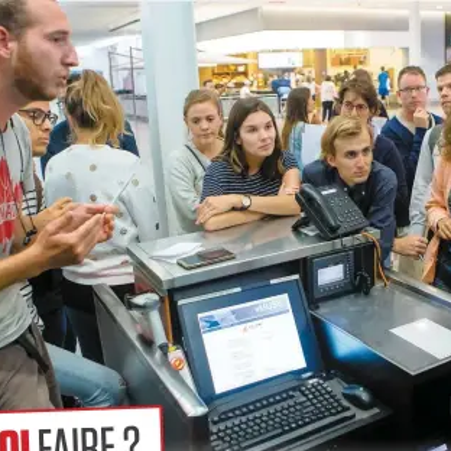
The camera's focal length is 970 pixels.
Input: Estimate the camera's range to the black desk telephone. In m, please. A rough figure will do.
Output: 2.6
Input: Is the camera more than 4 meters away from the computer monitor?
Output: No.
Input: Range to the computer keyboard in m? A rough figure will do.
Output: 2.3
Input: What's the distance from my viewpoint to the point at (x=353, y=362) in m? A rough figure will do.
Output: 2.5
